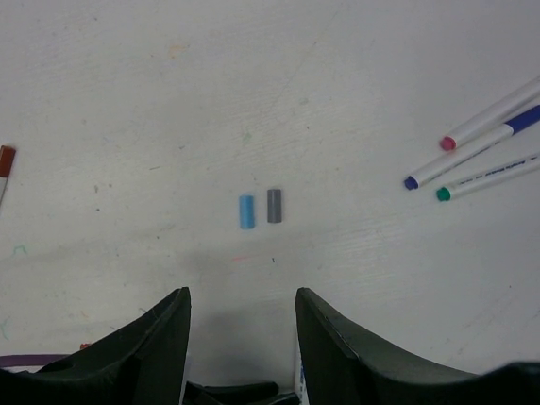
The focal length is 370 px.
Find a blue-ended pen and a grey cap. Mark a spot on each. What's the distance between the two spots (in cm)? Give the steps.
Blue-ended pen: pixel (522, 122), depth ~ 30.9 cm
Grey cap: pixel (274, 194), depth ~ 33.5 cm
Offset across the image ~ 21.5 cm
Depth offset = 33.5 - 30.9 = 2.6 cm
Distance = sqrt(offset across the image**2 + depth offset**2) = sqrt(21.5**2 + 2.6**2) = 21.7 cm
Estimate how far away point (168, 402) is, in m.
0.106
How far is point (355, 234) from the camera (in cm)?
33.8
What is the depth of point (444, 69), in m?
0.312
